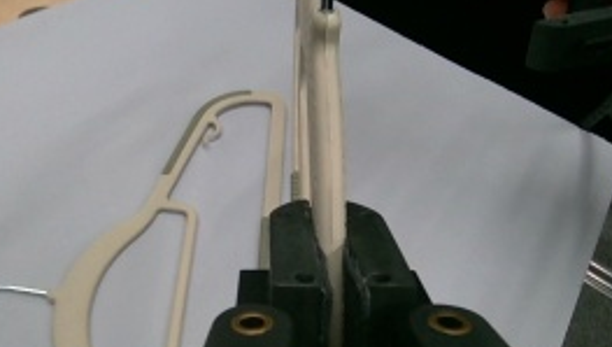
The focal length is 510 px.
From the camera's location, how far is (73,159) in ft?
1.124

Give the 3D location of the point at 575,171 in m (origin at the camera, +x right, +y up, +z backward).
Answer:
(0.238, 0.001, -0.464)

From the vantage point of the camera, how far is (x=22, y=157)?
1.093 ft

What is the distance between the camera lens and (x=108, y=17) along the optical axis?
1.523 ft

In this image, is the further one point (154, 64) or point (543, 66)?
point (154, 64)

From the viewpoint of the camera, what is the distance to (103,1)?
0.482 m

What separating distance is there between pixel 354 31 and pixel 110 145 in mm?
297

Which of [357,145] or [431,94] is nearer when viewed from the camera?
[357,145]

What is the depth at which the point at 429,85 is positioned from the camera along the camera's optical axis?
508 millimetres

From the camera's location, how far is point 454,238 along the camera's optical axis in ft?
1.229

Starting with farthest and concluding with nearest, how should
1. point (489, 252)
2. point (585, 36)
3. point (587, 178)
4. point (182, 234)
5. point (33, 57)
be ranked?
point (587, 178) > point (33, 57) > point (489, 252) > point (182, 234) > point (585, 36)

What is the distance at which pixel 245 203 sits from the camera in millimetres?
352

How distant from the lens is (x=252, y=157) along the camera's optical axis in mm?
385

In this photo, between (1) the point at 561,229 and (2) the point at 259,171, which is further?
(1) the point at 561,229

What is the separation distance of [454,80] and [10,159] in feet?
1.333

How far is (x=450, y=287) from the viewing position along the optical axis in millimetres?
342

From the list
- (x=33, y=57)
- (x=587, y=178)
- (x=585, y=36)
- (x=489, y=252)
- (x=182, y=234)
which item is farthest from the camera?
(x=587, y=178)

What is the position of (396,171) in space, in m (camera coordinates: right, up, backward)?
(0.072, 0.001, -0.411)

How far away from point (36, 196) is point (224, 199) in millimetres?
123

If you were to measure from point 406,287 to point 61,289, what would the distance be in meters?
0.252

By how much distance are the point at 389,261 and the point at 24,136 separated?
339 mm

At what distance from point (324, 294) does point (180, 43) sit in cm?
42.4

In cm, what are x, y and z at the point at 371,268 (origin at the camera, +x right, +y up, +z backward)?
(1.1, -1.6, -8.3)
